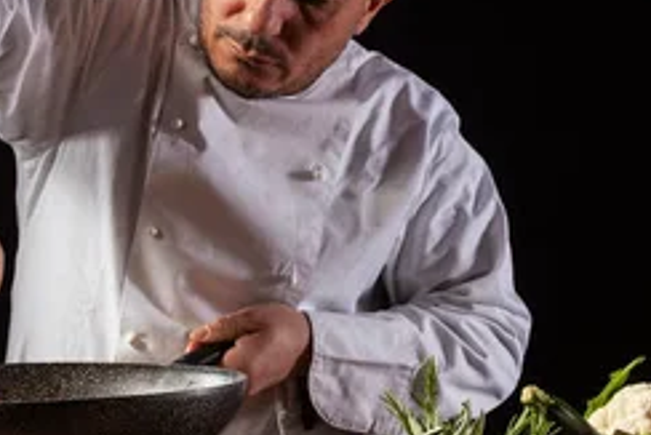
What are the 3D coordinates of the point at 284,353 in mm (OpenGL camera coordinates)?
(-62, -205, -2954)

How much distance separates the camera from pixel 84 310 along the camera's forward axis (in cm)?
327

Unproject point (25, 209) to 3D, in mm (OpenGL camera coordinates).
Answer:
(-512, 14, -3372)

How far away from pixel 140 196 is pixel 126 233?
0.22 ft

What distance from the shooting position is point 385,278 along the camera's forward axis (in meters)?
3.51

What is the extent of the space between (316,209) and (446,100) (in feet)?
2.11

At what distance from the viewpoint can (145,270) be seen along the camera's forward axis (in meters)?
3.21

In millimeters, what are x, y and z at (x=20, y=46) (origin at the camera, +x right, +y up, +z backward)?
(-478, 268, -3092)

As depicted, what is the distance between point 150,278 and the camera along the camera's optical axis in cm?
321

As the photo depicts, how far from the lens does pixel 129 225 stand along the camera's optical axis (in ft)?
10.7

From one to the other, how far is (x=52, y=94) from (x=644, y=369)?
1.50 m

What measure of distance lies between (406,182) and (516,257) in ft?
2.54

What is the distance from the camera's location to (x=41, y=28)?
10.3 ft

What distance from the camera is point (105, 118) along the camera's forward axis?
325 cm

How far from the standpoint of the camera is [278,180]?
3.28m

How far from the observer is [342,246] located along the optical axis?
10.9ft

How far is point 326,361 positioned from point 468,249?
0.51 meters

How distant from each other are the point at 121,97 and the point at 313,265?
42 centimetres
